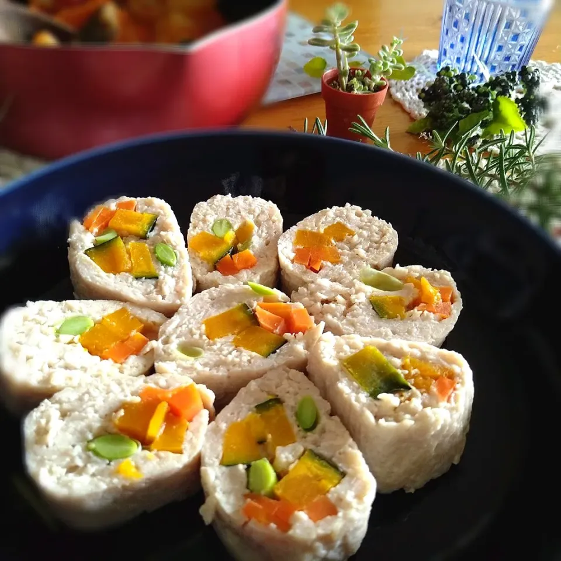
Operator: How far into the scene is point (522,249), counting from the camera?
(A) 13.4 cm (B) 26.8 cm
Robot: (B) 26.8 cm
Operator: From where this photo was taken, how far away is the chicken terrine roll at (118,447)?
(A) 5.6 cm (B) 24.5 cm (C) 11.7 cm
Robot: (B) 24.5 cm
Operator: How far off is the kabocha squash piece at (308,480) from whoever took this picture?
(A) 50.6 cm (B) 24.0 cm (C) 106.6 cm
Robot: (B) 24.0 cm
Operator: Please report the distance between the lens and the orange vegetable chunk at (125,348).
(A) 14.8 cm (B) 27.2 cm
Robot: (B) 27.2 cm
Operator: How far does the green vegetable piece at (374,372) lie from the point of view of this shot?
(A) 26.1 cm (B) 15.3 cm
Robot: (A) 26.1 cm
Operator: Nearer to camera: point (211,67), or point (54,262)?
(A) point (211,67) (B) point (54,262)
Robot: (A) point (211,67)
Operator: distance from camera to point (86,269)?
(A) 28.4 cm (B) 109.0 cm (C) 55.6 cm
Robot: (A) 28.4 cm
